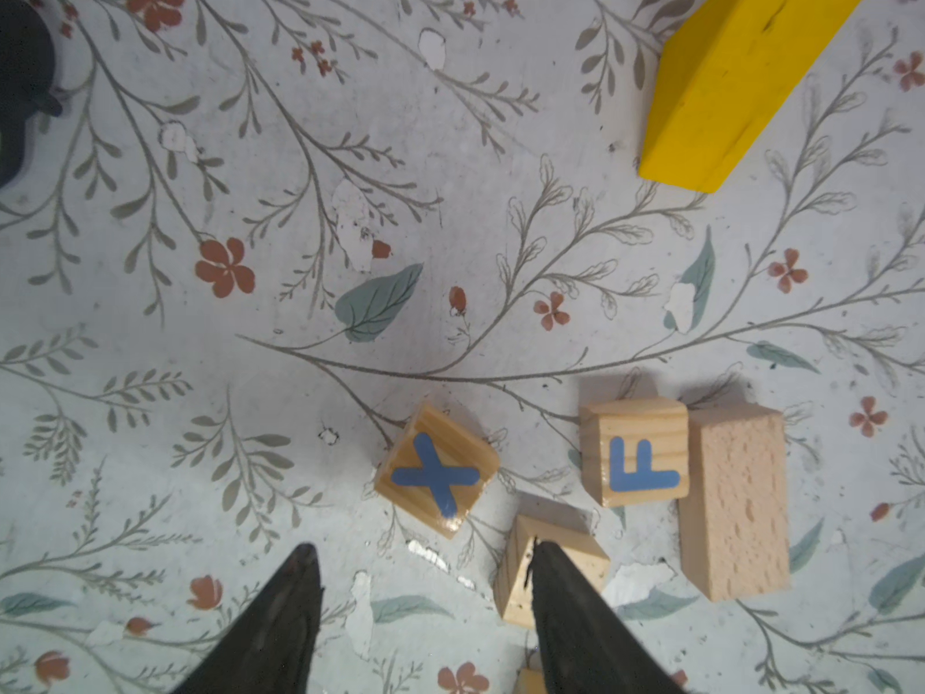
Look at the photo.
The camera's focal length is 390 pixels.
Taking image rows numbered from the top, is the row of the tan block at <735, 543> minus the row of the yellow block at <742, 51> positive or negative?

positive

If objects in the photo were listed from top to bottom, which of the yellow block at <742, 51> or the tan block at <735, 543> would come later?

the tan block

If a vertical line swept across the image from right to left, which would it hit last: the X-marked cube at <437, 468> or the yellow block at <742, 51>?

the X-marked cube

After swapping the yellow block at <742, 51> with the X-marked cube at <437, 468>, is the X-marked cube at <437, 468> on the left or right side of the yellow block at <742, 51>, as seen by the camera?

right

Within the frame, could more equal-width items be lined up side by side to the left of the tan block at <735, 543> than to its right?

yes

